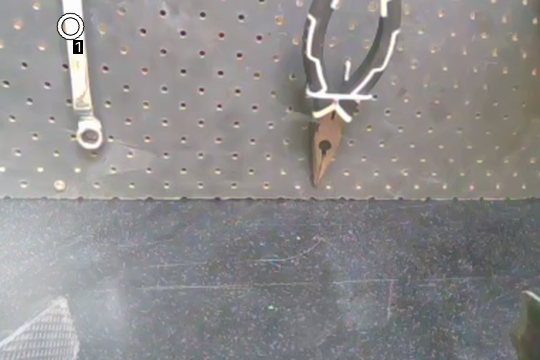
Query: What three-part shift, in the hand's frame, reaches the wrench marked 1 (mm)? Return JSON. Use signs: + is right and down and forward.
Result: {"right_mm": -152, "down_mm": -15, "forward_mm": 221}
